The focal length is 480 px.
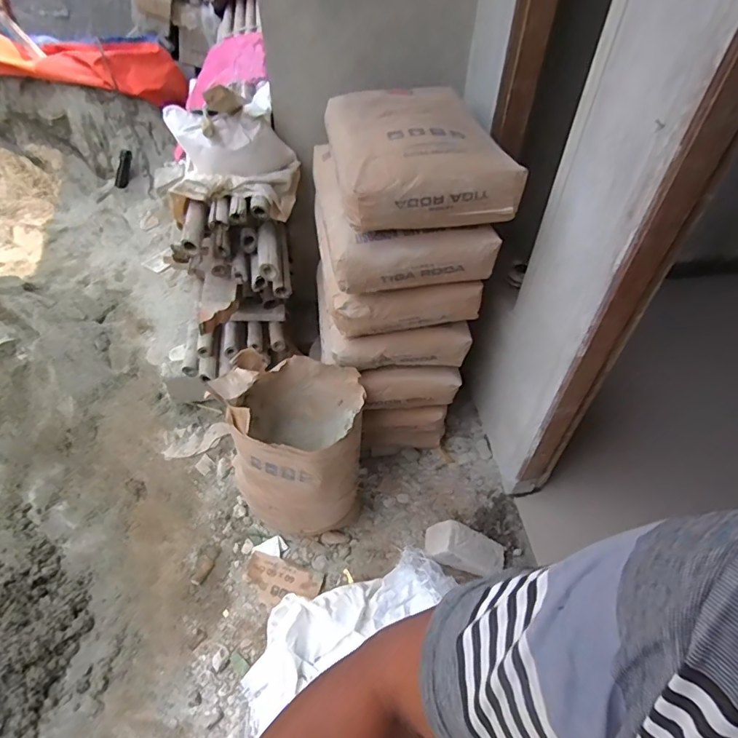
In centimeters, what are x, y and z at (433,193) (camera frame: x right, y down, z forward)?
(12.6, -34.4, 94.4)

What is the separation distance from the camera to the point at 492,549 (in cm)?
135.4

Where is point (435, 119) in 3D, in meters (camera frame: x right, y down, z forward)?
(0.142, -0.532, 1.027)

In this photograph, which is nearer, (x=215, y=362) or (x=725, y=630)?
(x=725, y=630)

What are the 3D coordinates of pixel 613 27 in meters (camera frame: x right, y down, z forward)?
(0.398, -0.557, 0.784)

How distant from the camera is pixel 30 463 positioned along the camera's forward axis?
68.39 inches

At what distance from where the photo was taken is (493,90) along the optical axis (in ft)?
4.131

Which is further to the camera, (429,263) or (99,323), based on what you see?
(99,323)

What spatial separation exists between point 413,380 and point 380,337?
0.586ft

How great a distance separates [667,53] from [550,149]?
730mm

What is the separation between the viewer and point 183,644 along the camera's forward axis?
1.297m

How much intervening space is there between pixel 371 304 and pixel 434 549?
69.2 centimetres

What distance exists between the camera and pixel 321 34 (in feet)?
4.298

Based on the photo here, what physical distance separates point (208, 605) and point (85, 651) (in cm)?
36.9

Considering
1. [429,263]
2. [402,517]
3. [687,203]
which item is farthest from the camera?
[402,517]

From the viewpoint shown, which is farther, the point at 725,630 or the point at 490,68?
the point at 490,68

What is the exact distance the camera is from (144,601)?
1.399m

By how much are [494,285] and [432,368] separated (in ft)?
0.971

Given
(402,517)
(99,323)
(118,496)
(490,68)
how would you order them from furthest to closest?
(99,323) → (118,496) → (402,517) → (490,68)

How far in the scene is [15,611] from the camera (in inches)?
53.80

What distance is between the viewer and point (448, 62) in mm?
1346

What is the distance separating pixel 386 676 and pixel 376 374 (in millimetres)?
980

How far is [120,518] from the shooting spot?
1.575 m
